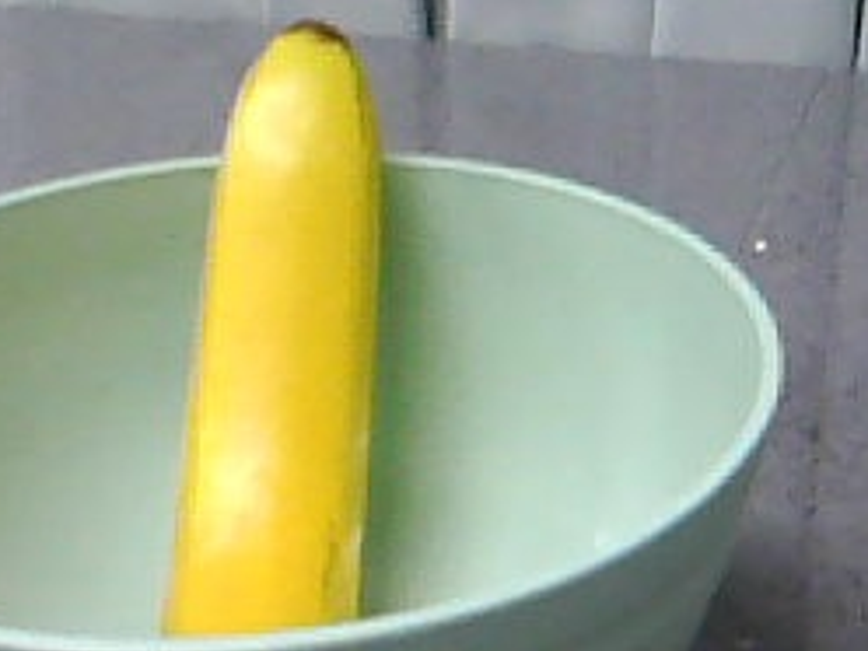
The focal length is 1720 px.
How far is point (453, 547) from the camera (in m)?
0.403
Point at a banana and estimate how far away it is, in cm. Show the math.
Pixel: (267, 558)
Edges: (199, 324), (377, 336)
Size in pixels = √((377 − 199)² + (336 − 324)²) = 178 px
Actual size ≈ 3.9 cm
Distance = focal length × actual size / size in pixels = 1720 × 3.9 / 178 = 37.7 cm
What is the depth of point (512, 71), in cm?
77.9
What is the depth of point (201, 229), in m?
0.412
